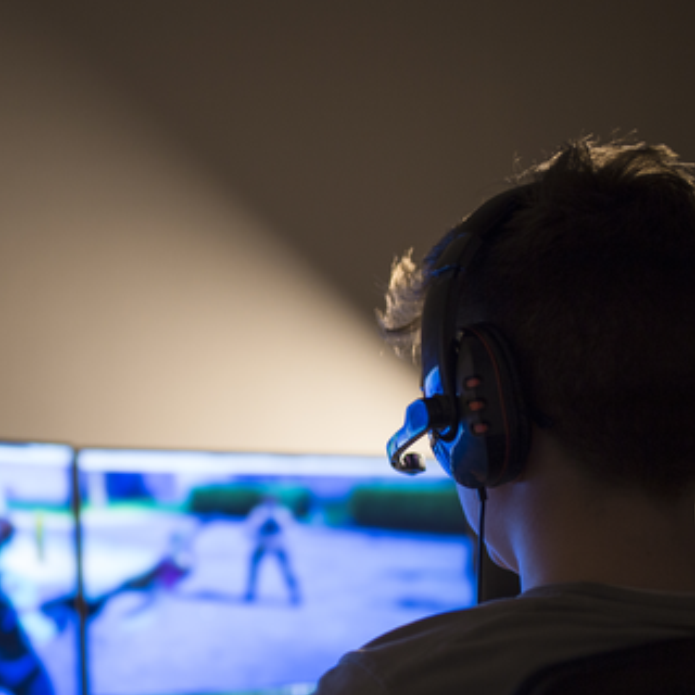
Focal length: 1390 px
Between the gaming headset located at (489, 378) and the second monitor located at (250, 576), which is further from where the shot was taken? the second monitor
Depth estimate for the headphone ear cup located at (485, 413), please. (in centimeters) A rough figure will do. about 84 cm
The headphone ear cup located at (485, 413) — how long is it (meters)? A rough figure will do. about 0.10 m
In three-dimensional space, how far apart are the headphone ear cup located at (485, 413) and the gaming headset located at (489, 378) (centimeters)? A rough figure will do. about 2 cm
